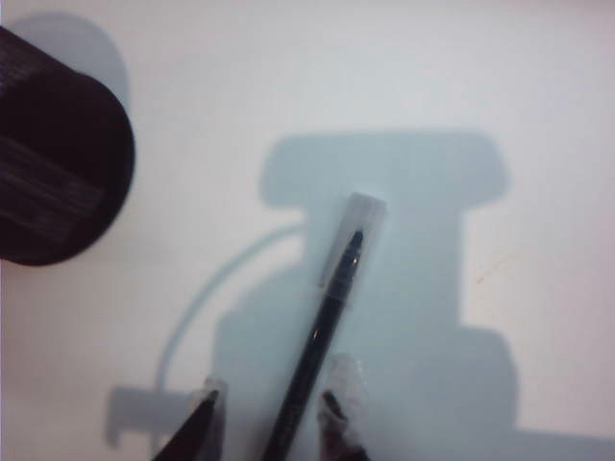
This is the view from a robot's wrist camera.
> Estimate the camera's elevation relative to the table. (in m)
The camera is at 0.154 m.
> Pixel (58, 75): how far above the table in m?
It's 0.028 m up.
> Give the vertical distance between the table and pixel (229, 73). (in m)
It's 0.000 m up.
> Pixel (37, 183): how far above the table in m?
It's 0.033 m up.
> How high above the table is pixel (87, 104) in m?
It's 0.017 m up.
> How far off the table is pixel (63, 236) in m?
It's 0.015 m up.
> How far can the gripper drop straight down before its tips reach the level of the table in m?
The drop is 0.059 m.
